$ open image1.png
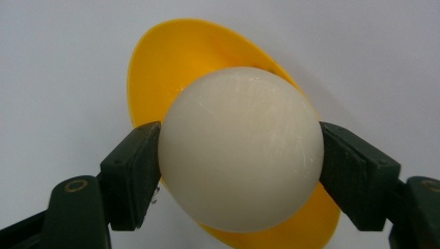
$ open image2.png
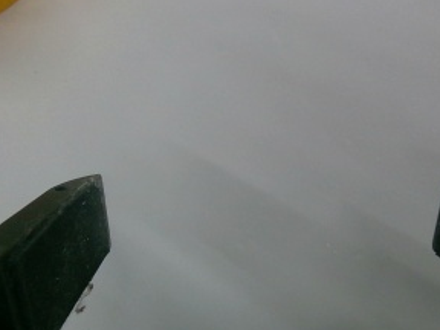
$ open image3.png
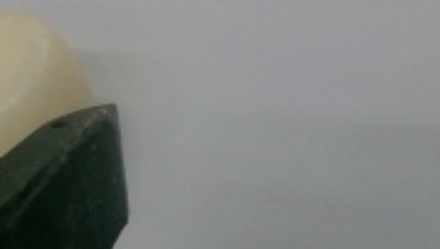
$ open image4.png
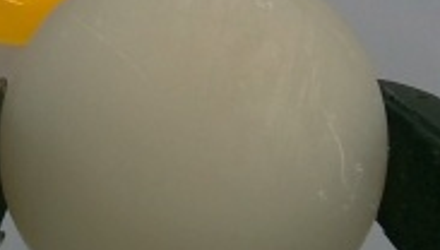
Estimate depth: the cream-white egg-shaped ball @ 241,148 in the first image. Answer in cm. 7.9 cm
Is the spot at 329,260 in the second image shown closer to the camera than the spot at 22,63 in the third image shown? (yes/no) yes
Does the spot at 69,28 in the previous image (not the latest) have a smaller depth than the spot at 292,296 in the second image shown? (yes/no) no
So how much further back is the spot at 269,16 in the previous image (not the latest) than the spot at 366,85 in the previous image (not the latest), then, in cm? 3.3 cm
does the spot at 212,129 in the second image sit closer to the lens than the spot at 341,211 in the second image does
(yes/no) no
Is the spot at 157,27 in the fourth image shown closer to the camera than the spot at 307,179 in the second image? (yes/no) yes
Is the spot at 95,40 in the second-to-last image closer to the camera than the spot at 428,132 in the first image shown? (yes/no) no
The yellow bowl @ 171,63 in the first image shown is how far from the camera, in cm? 12.6 cm
